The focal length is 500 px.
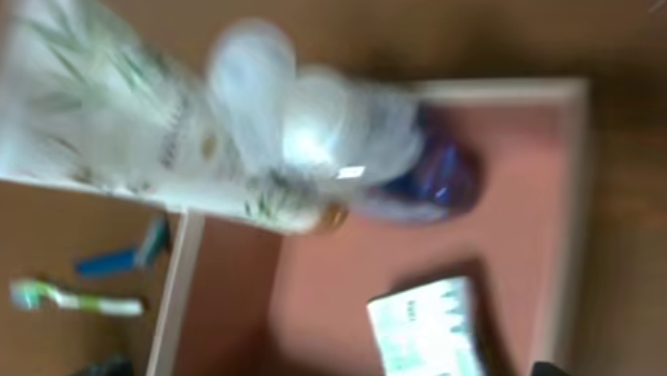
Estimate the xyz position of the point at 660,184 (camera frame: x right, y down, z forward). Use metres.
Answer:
(0.163, -0.002, 0.251)

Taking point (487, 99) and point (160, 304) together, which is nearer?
point (487, 99)

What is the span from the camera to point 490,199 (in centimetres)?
28.8

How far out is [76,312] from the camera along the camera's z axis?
1.471 feet

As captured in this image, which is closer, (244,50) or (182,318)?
(244,50)

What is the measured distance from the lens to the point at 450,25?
33.3 centimetres

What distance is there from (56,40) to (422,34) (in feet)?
0.766

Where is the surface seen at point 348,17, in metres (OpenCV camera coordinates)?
(0.011, -0.125, 0.377)

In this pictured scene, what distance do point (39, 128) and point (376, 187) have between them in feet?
0.436

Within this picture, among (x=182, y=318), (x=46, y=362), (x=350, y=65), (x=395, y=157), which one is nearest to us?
(x=395, y=157)

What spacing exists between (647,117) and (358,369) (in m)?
0.211

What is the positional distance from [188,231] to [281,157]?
3.63 inches

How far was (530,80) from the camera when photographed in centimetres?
29.7

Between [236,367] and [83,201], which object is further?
[83,201]

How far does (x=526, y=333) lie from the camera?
259mm

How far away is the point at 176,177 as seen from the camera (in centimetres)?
21.7

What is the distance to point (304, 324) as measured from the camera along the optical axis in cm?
32.7

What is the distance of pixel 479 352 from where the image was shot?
0.810ft

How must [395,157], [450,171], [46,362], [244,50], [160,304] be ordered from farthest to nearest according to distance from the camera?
1. [46,362]
2. [160,304]
3. [450,171]
4. [395,157]
5. [244,50]

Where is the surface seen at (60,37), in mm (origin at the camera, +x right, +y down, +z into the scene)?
(-97, -53, 179)

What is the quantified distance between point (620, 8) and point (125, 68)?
26.0 centimetres

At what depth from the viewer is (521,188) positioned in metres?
0.280
